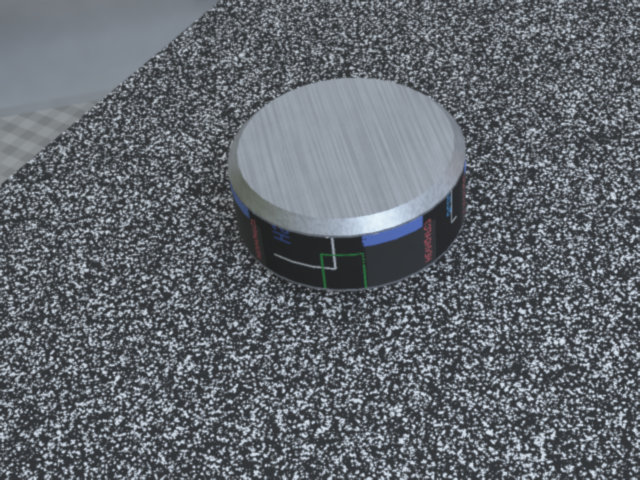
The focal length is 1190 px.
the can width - 8.2 centimetres
